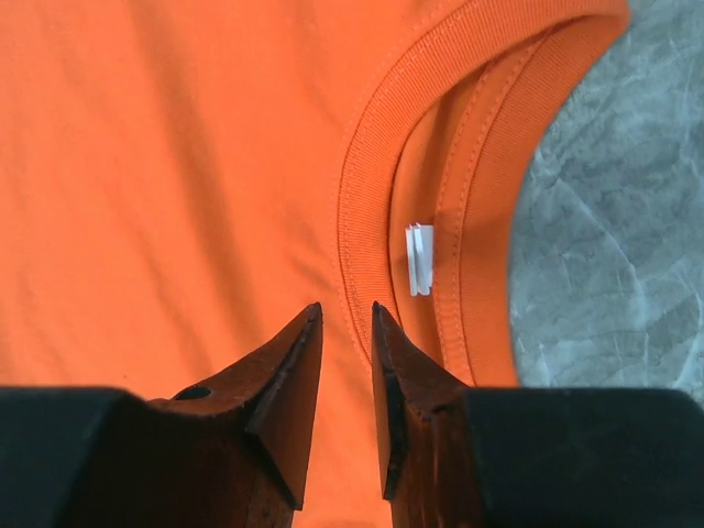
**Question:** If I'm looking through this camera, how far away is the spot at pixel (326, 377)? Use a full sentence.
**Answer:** The depth of the spot at pixel (326, 377) is 21.0 centimeters.

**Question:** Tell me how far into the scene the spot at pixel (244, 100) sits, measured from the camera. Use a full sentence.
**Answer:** From where the picture was taken, the spot at pixel (244, 100) is about 17.6 centimeters away.

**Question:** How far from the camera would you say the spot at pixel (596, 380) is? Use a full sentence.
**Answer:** The range from the camera to the spot at pixel (596, 380) is 17.4 centimeters.

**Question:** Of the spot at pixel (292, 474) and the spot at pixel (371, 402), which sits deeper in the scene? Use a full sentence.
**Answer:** Looking at the spot at pixel (292, 474) and the spot at pixel (371, 402), the one further back is the spot at pixel (371, 402).

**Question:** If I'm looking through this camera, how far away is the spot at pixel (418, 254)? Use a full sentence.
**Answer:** Relative to the camera, the spot at pixel (418, 254) sits at a depth of 17.0 centimeters.

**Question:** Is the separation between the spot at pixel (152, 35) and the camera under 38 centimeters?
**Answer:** Yes.

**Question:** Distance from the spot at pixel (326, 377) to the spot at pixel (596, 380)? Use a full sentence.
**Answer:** Between the spot at pixel (596, 380) and the spot at pixel (326, 377), the distance is 11.8 centimeters.

